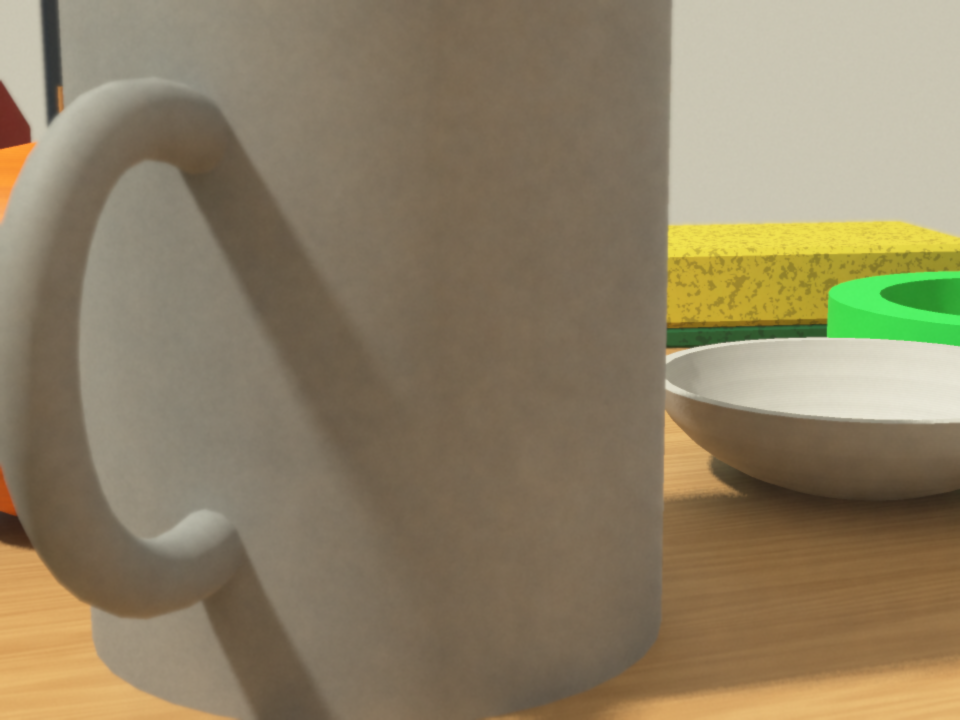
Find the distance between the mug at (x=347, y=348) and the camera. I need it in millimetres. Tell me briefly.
The depth is 204 mm.

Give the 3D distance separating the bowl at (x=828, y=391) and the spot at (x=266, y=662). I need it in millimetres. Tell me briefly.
Roughly 193 mm in a straight line.

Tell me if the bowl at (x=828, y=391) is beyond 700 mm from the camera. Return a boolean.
False

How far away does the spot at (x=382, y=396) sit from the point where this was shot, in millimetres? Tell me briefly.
Looks like 206 mm.

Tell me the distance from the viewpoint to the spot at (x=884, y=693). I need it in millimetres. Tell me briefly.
It's 225 mm away.

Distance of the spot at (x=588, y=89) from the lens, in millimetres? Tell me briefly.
It's roughly 210 mm from the lens.

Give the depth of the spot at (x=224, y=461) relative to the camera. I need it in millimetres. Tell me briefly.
Estimated at 211 mm.

